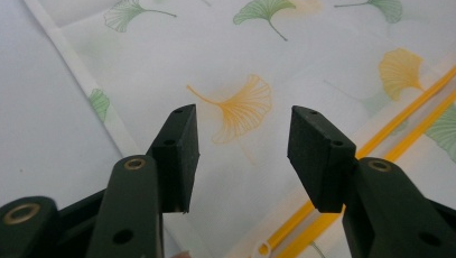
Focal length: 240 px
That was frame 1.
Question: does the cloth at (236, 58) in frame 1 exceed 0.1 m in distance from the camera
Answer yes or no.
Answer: yes

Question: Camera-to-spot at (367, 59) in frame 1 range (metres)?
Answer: 0.185 m

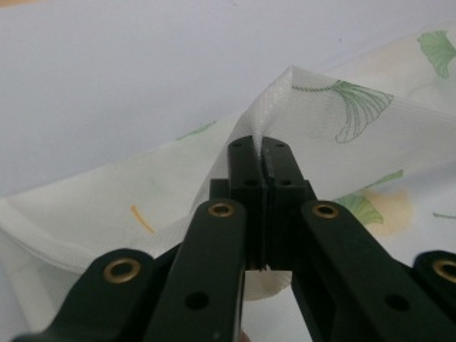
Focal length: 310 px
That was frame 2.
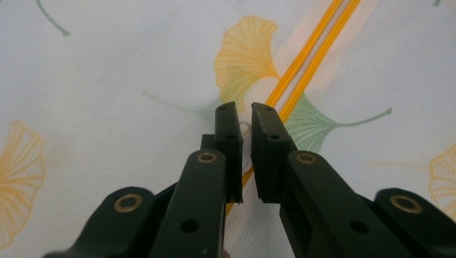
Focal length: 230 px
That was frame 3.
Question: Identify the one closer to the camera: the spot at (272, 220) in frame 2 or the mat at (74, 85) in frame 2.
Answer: the spot at (272, 220) in frame 2

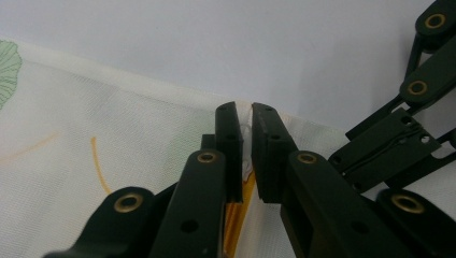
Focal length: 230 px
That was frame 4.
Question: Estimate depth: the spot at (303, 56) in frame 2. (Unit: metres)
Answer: 0.258 m

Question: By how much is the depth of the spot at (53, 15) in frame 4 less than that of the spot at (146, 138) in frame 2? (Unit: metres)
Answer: 0.046 m

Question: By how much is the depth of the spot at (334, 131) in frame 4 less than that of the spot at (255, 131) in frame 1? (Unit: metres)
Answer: 0.035 m

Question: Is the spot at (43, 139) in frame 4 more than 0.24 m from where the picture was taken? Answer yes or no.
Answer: no

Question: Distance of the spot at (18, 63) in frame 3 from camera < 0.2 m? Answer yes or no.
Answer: yes

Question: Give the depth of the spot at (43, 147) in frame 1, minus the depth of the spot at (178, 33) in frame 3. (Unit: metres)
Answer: 0.027 m

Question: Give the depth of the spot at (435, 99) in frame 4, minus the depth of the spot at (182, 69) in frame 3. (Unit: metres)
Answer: -0.040 m

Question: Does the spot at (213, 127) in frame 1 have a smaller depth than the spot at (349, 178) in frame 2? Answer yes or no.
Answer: yes

